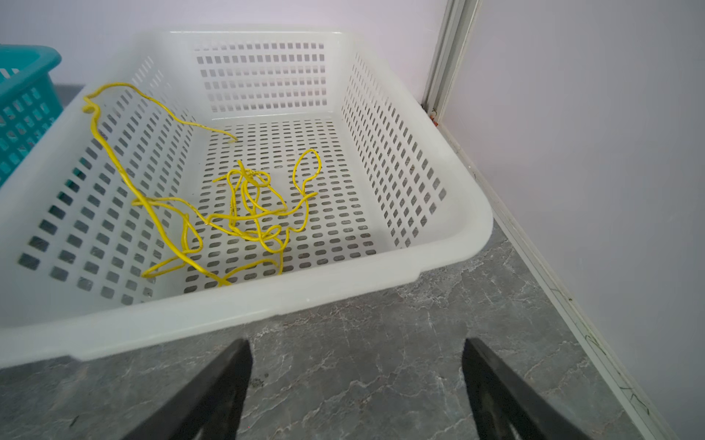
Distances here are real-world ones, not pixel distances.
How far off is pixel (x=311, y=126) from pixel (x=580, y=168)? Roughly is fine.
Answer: about 32 cm
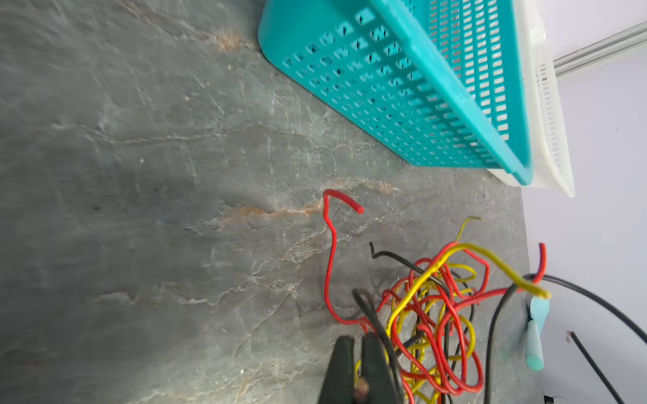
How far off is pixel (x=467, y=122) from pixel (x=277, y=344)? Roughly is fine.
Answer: about 16 cm
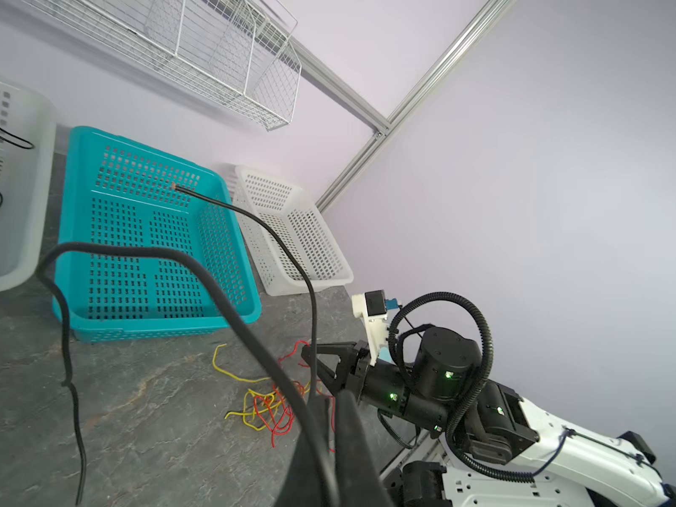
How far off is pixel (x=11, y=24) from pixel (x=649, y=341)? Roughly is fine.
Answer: about 119 cm
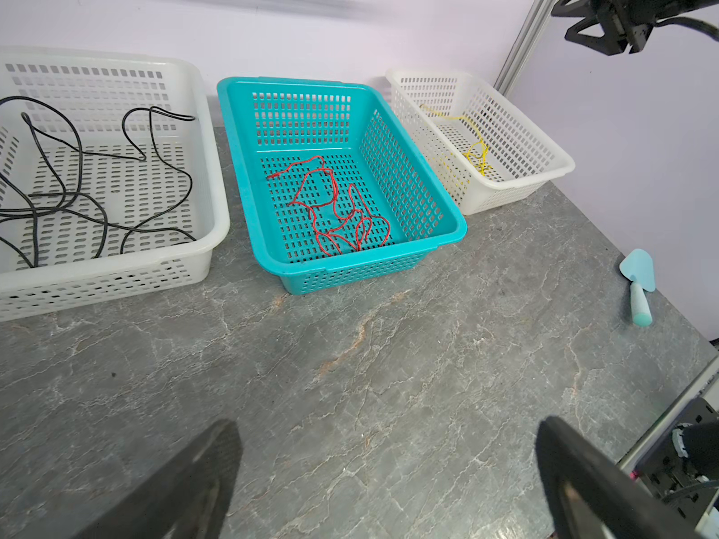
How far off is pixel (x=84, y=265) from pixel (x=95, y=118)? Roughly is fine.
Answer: about 32 cm
